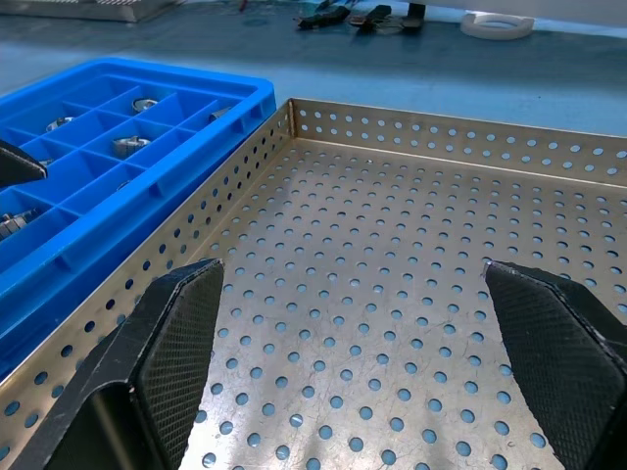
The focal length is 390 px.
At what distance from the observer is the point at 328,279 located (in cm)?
24.5

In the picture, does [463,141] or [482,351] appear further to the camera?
[463,141]

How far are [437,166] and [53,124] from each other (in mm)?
356

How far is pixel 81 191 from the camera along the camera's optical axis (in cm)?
26.4

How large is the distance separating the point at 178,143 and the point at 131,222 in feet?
0.401

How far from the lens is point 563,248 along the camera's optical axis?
0.252 meters

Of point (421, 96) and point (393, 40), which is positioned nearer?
point (421, 96)

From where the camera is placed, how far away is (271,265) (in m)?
0.257

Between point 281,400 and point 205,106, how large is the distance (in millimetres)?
296

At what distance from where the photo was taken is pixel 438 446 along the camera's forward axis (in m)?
0.171

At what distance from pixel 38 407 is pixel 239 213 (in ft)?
0.563

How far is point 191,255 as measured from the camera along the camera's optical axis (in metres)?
0.268

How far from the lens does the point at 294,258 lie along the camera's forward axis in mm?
261

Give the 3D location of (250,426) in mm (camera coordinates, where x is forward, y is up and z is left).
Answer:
(183, -90, 27)

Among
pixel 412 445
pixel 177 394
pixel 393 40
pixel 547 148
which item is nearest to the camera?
pixel 177 394

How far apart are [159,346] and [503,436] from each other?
0.172 metres

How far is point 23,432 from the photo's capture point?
181mm

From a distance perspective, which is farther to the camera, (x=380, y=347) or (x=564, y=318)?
(x=380, y=347)

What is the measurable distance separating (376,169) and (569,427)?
10.97 inches

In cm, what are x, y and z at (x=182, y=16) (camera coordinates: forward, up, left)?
(78.6, 46.2, 25.8)

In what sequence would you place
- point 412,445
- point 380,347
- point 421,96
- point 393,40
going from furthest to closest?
1. point 393,40
2. point 421,96
3. point 380,347
4. point 412,445

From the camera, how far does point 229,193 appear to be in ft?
0.977

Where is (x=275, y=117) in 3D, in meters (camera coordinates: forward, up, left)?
(0.336, 0.106, 0.028)
